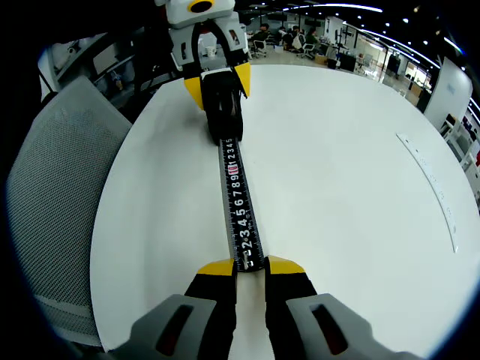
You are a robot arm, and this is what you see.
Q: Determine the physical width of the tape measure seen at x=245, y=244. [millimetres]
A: Approximately 24 millimetres.
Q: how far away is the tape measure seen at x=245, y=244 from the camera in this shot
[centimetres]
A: 11.9 centimetres or so.
